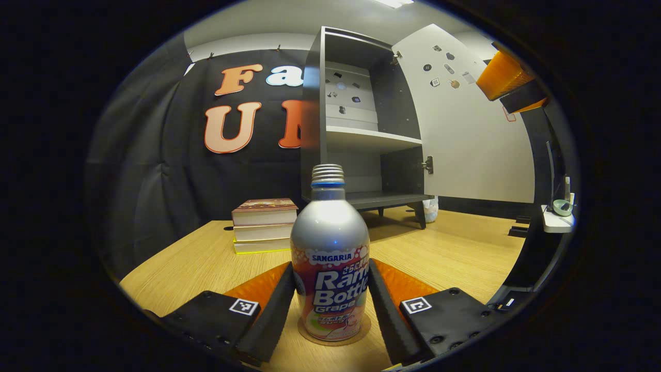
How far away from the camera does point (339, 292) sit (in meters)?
0.089

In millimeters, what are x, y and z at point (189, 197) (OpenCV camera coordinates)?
(-736, 52, 645)

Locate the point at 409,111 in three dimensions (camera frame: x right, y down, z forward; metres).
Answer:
(0.314, -0.337, 0.521)

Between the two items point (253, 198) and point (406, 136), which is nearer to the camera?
point (406, 136)

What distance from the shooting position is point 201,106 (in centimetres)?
62.1

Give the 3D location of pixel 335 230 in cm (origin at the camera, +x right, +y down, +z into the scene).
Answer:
(0.5, 2.8, 9.4)

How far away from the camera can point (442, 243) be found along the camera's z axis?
1.228 ft

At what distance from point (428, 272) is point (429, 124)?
1.598 ft

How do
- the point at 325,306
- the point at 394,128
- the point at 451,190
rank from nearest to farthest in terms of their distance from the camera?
the point at 325,306 → the point at 451,190 → the point at 394,128

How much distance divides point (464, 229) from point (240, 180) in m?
0.987

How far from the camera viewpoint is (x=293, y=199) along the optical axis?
0.790m

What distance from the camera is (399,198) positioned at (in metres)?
0.453

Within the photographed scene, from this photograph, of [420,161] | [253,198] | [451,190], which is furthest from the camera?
[253,198]

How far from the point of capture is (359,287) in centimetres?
9.6

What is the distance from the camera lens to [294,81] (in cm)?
77.0

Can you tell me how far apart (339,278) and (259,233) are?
0.364 metres

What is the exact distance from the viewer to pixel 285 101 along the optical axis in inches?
29.55

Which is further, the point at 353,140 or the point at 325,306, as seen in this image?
the point at 353,140

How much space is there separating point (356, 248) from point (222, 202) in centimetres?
82.2

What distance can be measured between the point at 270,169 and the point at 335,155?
1.071 feet

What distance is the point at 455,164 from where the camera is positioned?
0.363 metres

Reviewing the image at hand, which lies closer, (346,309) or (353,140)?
(346,309)

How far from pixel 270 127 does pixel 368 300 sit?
0.848 meters
